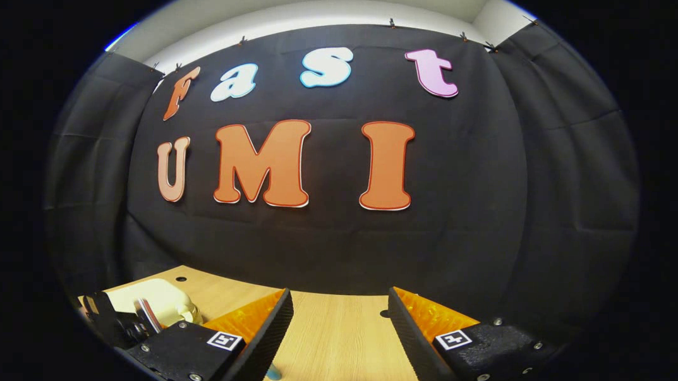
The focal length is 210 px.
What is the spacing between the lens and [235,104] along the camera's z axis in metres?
0.64

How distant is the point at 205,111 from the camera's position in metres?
0.66

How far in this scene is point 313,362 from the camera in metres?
0.31

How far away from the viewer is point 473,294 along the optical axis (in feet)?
1.91

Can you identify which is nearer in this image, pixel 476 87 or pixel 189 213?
pixel 476 87

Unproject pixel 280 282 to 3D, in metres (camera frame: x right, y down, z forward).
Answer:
(-0.205, 0.362, 0.645)

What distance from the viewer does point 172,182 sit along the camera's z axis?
2.173 ft

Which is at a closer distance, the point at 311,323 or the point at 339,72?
the point at 311,323

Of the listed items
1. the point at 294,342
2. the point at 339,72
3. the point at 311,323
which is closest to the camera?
the point at 294,342

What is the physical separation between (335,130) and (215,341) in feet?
2.01

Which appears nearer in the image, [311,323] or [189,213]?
[311,323]

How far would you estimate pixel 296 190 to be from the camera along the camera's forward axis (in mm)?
607

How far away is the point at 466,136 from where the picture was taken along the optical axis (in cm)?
56.3

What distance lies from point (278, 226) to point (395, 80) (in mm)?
657

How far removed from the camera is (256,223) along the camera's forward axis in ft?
2.09

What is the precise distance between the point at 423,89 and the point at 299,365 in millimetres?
937

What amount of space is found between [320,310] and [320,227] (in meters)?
0.31

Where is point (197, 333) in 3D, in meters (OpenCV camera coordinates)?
(-0.063, 0.068, 0.053)

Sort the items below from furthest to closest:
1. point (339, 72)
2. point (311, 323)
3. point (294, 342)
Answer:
point (339, 72) > point (311, 323) > point (294, 342)

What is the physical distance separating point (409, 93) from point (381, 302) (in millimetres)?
806

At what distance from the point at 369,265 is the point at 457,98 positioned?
69.7 centimetres

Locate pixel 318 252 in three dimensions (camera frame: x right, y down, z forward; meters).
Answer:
(-0.062, 0.217, 0.622)

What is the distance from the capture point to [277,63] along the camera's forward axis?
0.63 metres
